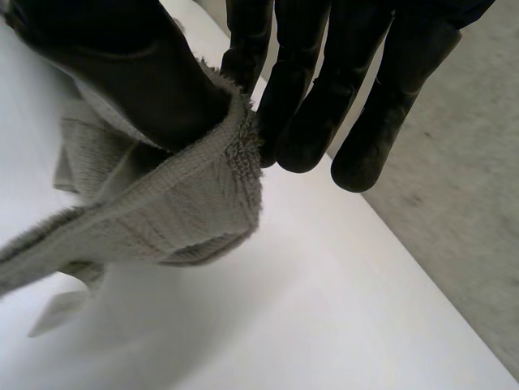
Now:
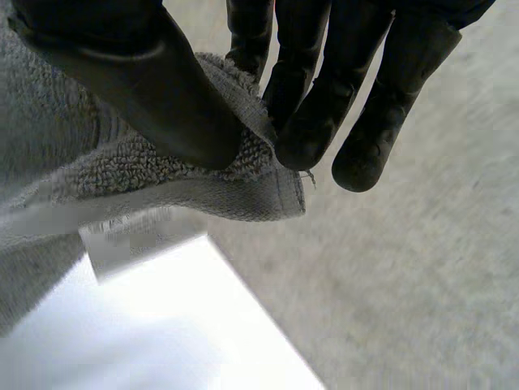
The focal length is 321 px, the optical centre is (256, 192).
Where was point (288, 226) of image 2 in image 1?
[443, 155]
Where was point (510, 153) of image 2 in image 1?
out of view
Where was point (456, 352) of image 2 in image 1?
out of view
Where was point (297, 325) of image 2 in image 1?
[445, 265]
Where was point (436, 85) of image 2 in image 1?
out of view
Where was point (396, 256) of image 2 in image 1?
out of view
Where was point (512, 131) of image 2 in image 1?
out of view
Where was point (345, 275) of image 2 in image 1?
[518, 212]
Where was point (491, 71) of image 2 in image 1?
out of view
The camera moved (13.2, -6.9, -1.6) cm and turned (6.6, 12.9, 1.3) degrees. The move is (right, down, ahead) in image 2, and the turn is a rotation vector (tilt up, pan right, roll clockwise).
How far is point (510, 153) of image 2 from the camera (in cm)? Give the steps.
Same point in image 1: out of view, so can't triangulate
Depth ~ 48.6 cm
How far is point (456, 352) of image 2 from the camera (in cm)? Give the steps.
Same point in image 1: out of view, so can't triangulate
Depth ~ 52.5 cm
